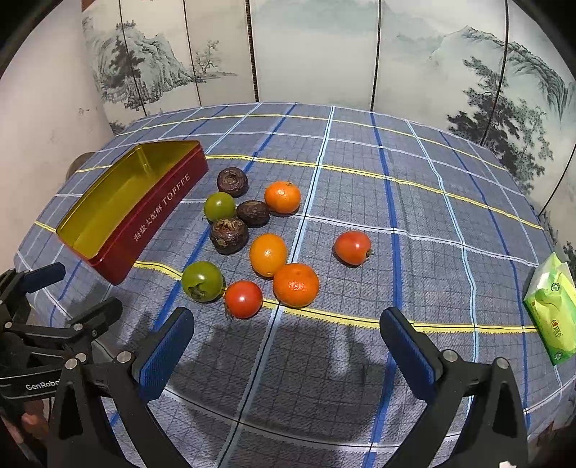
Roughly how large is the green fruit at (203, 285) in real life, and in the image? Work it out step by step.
Physical span ≈ 3.6 cm
Opposite edges: (193, 262), (211, 300)
Span in the image = √((211 - 193)² + (300 - 262)²) = 42 px
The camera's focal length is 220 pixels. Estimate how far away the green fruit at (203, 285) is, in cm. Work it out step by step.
Depth = focal length × physical span / span in the image = 220 × 3.6 / 42 = 18.9 cm
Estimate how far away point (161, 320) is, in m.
0.177
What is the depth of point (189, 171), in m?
0.285
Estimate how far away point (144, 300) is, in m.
0.189
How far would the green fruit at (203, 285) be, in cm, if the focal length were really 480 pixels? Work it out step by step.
Depth = focal length × physical span / span in the image = 480 × 3.6 / 42 = 41.1 cm
